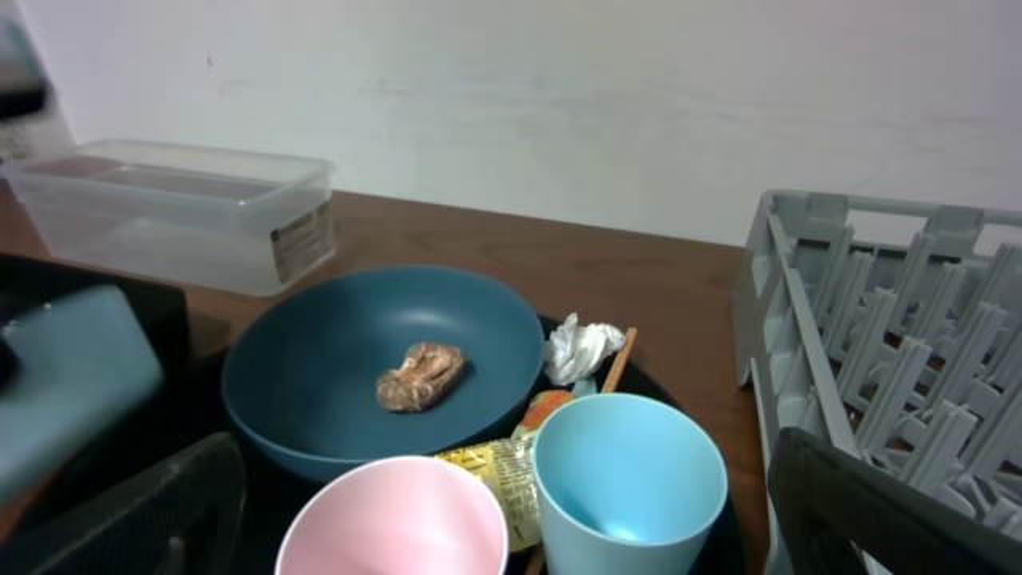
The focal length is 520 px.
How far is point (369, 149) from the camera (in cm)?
69.3
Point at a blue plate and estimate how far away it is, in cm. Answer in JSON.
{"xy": [313, 352], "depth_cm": 38.1}
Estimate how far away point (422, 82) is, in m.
0.624
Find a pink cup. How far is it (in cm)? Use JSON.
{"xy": [406, 516], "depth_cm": 21.2}
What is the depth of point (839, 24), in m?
0.460
